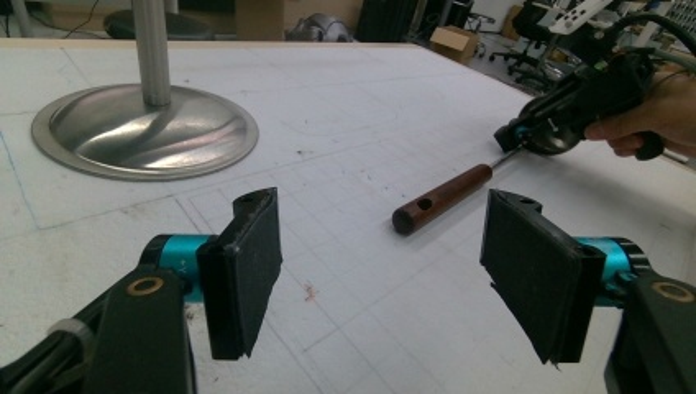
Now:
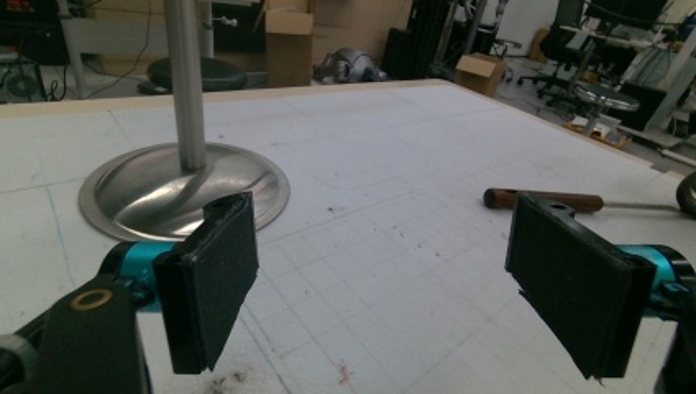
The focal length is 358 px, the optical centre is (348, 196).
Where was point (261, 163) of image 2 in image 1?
[230, 107]
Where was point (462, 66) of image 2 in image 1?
[435, 38]
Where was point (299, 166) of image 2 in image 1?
[269, 113]
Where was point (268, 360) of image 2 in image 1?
hidden
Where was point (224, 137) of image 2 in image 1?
[190, 81]
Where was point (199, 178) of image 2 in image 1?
[165, 115]
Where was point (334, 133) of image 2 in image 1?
[304, 85]
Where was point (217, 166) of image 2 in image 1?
[184, 107]
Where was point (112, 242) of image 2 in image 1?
[72, 172]
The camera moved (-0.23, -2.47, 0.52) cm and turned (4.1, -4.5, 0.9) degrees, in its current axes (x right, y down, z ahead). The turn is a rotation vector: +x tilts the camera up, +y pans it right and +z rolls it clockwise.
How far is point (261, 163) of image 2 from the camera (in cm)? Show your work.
Same point in image 1: (230, 107)
Lens distortion: small
Corrected for the turn = (230, 107) rotated by (-4.1, 4.5, -0.9) degrees = (261, 137)
Parallax in y = 137 - 163 = -26 px
Pixels from centre = 137 - 196 = -59 px
Depth = (focal length · move down - pixels from centre · move ahead) / parallax = (358 · (-2.47) - (-59) · 0.52) / (-26) = (-884.26 - (-30.68)) / (-26) = -853.58 / (-26) = 32.8 cm
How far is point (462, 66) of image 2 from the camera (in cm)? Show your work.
Same point in image 1: (435, 38)
Lens distortion: small
Corrected for the turn = (435, 38) rotated by (-4.1, 4.5, -0.9) degrees = (460, 63)
Parallax in y = 63 - 66 = -3 px, too small to triangulate
Depth ≈ 282.9 cm
